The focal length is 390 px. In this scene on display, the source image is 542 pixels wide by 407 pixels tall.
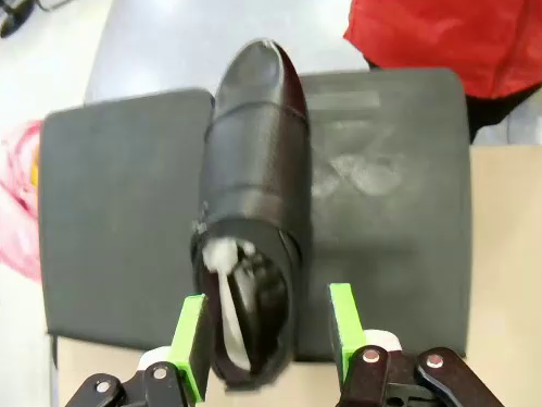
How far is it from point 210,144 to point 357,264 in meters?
0.153

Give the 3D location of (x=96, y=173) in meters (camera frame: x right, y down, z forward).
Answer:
(-0.176, -0.030, 0.370)

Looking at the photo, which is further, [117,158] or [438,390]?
[117,158]

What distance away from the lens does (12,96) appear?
6.329ft

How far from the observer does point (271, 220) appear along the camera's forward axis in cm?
24.1

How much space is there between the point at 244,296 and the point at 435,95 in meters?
0.226

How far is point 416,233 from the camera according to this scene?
306mm

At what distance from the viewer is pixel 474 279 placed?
0.362 m

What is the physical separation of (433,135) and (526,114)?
1.273m

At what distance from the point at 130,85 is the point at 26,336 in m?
1.266

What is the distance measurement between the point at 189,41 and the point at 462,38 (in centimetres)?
153.2

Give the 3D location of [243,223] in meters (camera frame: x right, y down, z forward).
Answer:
(-0.016, 0.012, 0.238)

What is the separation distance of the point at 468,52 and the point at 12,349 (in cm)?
199.6

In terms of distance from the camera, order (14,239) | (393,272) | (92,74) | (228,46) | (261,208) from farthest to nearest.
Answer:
(92,74), (228,46), (14,239), (393,272), (261,208)

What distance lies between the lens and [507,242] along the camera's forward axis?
1.190 feet

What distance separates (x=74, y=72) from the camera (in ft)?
6.034

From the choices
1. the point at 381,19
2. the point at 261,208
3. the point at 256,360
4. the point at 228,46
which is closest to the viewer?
the point at 261,208

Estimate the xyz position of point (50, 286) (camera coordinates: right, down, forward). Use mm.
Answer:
(-243, 92, 383)

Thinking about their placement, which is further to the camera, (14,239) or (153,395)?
(14,239)

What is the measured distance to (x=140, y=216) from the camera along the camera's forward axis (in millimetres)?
359

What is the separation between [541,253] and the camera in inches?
13.80

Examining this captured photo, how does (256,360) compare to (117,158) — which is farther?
(117,158)

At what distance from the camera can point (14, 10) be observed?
215.8 cm
